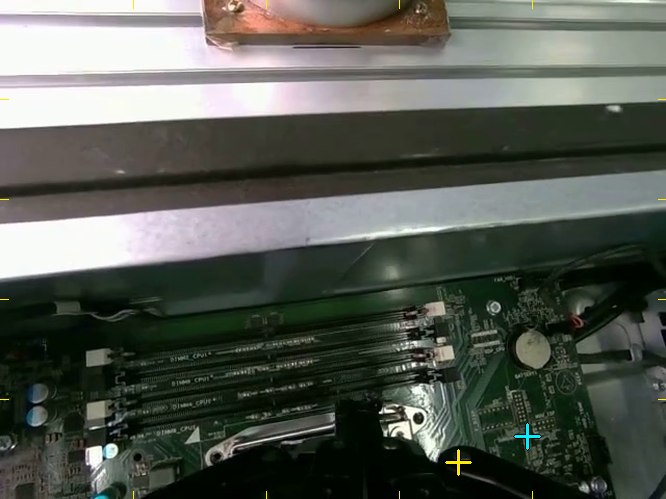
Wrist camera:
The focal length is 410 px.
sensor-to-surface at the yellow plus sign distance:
4.1 inches
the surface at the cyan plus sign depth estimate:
8.2 inches
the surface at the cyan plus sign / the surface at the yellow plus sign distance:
5.1 inches
